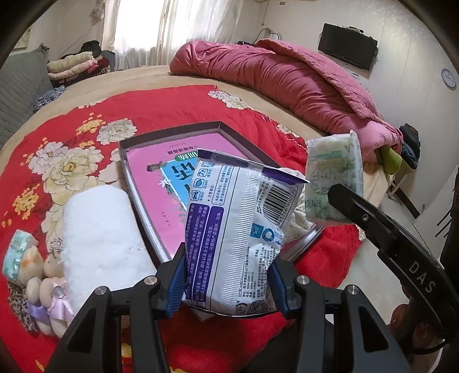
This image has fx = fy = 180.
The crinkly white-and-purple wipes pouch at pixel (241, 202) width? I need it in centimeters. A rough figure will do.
The span of the crinkly white-and-purple wipes pouch at pixel (241, 202) from edge to edge is 6cm.
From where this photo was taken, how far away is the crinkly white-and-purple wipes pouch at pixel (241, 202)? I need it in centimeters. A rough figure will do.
In camera coordinates, the crinkly white-and-purple wipes pouch at pixel (241, 202) has a depth of 10cm.
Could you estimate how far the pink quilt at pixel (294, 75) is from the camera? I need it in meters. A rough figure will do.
The z-distance from the camera to the pink quilt at pixel (294, 75) is 0.55m.
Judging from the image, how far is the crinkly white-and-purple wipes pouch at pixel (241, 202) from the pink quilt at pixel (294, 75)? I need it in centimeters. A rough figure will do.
The straight-line distance between the crinkly white-and-purple wipes pouch at pixel (241, 202) and the pink quilt at pixel (294, 75) is 73cm.
